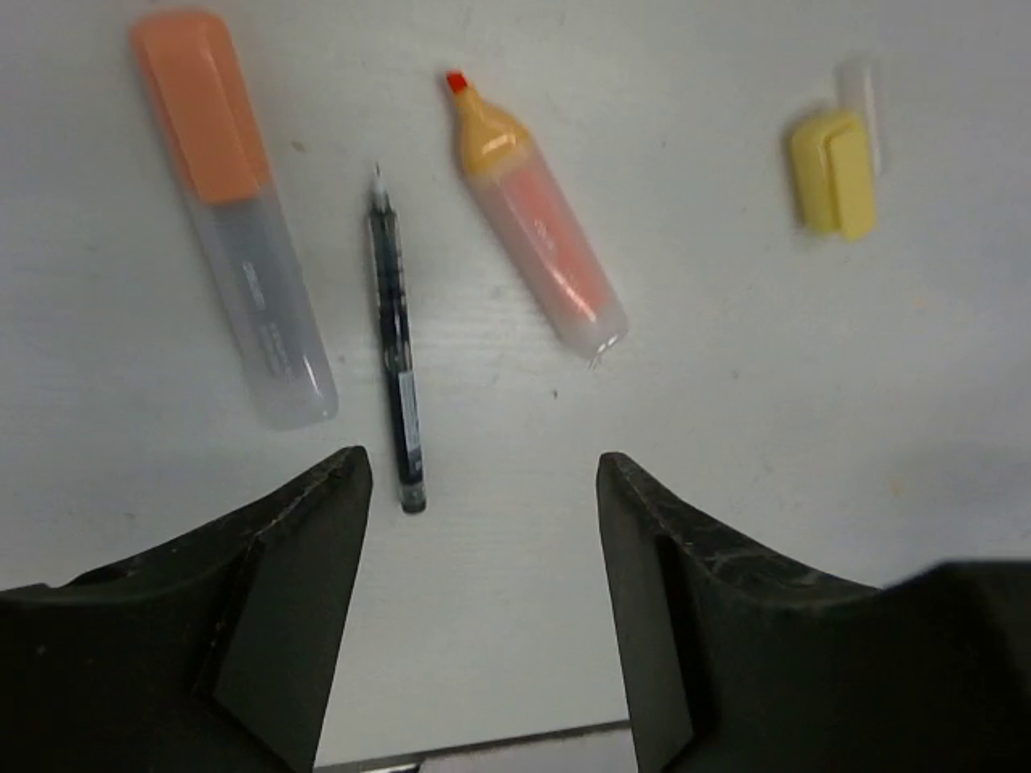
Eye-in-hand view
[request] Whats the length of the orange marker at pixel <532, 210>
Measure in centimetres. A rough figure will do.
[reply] approximately 11 centimetres
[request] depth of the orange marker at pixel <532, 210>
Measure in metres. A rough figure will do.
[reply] approximately 0.20 metres
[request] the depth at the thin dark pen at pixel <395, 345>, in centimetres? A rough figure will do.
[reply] approximately 21 centimetres
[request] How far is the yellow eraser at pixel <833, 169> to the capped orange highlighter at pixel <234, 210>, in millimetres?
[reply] approximately 199 millimetres
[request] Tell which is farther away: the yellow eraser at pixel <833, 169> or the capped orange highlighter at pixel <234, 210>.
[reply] the yellow eraser
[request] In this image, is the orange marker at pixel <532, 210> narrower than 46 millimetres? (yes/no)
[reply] yes
